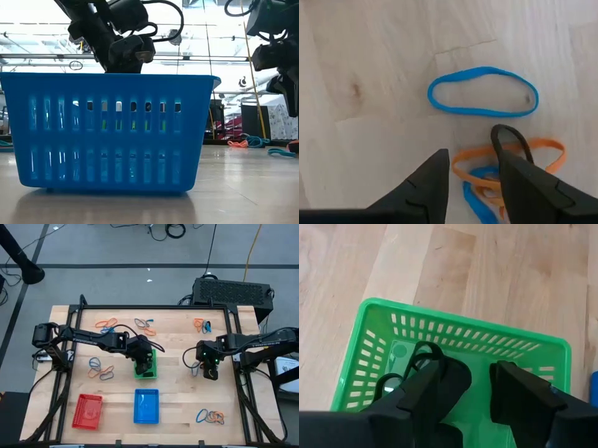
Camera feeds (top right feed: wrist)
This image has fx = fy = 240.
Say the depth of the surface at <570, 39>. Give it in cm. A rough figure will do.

16 cm.

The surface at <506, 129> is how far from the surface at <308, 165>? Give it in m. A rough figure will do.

0.17 m.

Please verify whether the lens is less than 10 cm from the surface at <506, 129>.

No.

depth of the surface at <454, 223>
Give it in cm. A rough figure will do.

19 cm.

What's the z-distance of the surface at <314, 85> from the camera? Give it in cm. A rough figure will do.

19 cm.

